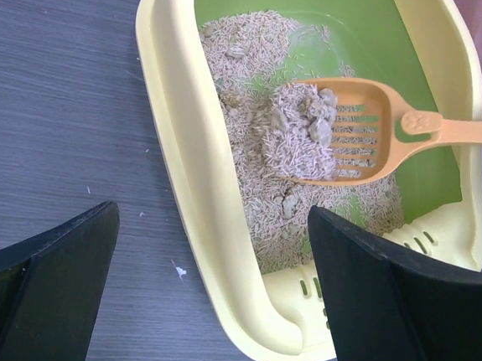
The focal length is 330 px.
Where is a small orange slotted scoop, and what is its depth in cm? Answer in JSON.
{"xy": [369, 151], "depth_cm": 28.8}
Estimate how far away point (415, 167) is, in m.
0.356
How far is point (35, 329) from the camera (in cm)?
8.1
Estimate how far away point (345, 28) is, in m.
0.388
